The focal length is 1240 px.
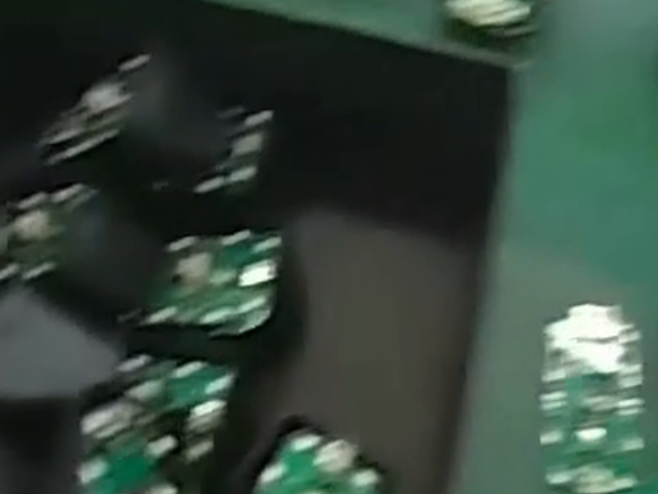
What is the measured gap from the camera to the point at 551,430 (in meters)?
0.42

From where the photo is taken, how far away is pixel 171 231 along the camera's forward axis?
0.43 meters

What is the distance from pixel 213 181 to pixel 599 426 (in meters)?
0.16

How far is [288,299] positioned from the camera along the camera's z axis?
442 mm

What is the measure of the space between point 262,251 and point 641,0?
8.33 inches

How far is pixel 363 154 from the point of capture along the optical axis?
43.8cm

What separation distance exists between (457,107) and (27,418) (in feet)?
0.59

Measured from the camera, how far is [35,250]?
16.35 inches

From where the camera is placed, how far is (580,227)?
540 mm

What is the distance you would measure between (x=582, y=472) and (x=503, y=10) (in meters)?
0.18

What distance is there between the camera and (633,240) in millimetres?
532

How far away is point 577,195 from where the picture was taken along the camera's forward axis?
1.770 ft

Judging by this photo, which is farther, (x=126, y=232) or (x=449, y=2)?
(x=449, y=2)

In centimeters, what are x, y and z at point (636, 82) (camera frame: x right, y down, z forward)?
(13.0, -6.9, 52.0)

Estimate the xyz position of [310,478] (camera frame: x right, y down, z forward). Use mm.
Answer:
(-6, 70, 379)

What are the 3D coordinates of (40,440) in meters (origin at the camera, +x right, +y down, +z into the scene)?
(-0.082, 0.055, 0.357)

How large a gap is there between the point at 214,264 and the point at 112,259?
0.04 meters

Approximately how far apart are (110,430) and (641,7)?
0.949ft

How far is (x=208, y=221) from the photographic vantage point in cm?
43.0

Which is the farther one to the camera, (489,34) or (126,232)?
(489,34)
